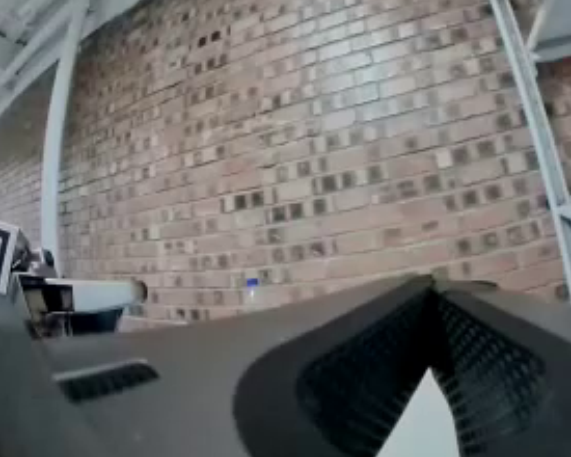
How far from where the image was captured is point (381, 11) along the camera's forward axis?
80.0 centimetres

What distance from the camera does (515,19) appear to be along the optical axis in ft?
1.877

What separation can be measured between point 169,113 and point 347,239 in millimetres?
910

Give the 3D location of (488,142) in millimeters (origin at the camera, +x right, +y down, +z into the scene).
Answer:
(517, -203, 674)

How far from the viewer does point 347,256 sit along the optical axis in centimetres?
92.4

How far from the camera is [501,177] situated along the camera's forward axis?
0.669 metres

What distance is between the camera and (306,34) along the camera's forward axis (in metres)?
0.952

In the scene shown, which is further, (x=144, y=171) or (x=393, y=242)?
(x=144, y=171)

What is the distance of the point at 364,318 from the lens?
3.37 inches

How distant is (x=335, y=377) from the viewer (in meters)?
0.073

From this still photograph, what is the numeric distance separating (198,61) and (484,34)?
1104mm

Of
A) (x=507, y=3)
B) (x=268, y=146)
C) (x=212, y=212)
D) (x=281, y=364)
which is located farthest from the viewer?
(x=212, y=212)

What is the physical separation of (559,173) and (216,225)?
107.5cm

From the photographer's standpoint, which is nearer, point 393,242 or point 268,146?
point 393,242

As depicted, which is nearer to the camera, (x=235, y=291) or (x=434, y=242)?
(x=434, y=242)

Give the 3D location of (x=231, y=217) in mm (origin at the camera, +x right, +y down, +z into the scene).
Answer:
(-180, -35, 1142)

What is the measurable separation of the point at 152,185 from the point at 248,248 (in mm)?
541

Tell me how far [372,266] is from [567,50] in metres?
0.817

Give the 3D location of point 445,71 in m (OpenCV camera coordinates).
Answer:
(0.423, -0.427, 0.713)

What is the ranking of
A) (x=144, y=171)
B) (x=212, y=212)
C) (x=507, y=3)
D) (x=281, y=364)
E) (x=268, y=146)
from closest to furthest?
1. (x=281, y=364)
2. (x=507, y=3)
3. (x=268, y=146)
4. (x=212, y=212)
5. (x=144, y=171)

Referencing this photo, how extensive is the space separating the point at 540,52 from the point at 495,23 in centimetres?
18.8

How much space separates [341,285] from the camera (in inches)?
37.21

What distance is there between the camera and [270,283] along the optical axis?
1.076 metres
